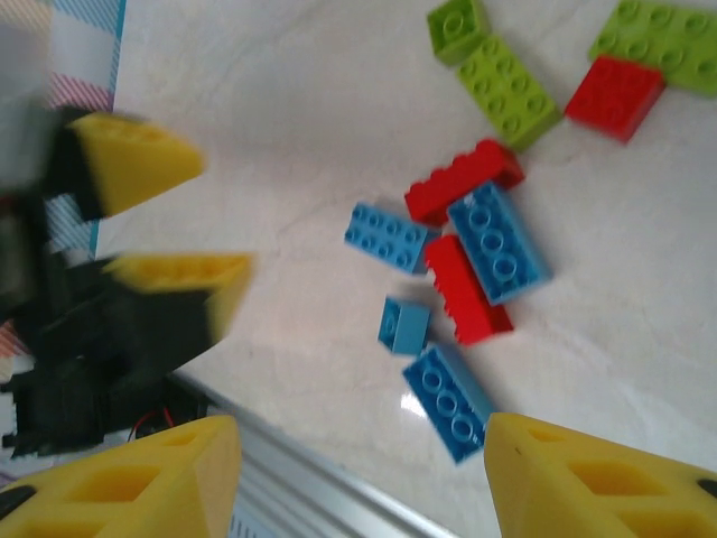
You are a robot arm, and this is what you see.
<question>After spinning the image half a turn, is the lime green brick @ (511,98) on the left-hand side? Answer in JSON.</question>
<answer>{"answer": "yes"}</answer>
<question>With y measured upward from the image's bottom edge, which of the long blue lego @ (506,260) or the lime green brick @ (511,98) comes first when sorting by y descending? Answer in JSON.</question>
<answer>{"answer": "the lime green brick"}</answer>
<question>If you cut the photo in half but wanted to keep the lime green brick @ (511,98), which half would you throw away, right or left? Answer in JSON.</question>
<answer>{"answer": "left"}</answer>
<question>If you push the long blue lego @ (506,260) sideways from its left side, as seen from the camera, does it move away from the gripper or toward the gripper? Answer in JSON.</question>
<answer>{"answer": "away from the gripper"}</answer>
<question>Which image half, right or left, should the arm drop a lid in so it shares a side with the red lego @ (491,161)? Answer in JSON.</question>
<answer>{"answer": "right"}</answer>
